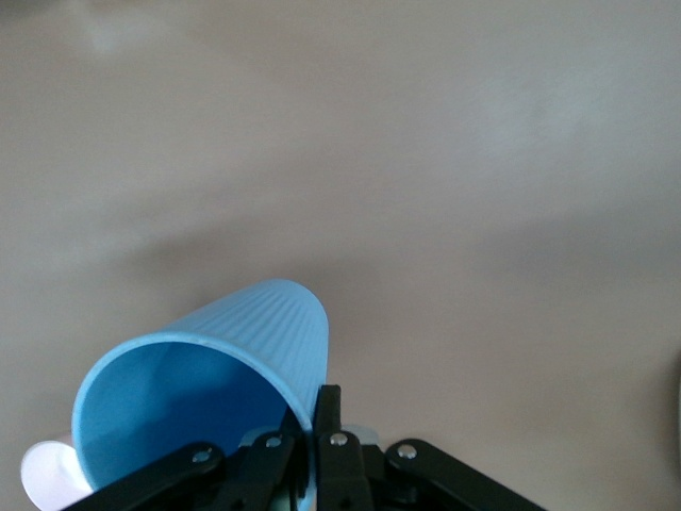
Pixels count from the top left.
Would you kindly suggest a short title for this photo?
Gripper at a Blue Cup

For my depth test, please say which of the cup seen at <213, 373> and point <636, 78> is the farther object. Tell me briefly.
Point <636, 78> is further.

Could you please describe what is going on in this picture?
A black gripper is at the rim of a light blue, ribbed cup tipped on its side, with its open end facing the camera. A bright white rounded object peeks out at the lower left. The rest of the view is a plain, slightly glossy greyish-beige surface.

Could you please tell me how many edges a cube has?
Twelve edges

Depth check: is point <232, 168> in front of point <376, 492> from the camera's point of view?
Nope.

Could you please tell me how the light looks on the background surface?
Soft, with blurry reflections and shadows

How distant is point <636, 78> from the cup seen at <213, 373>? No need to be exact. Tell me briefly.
Just about 521 millimetres.

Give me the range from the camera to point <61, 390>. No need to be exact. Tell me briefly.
The camera is 613 millimetres from point <61, 390>.

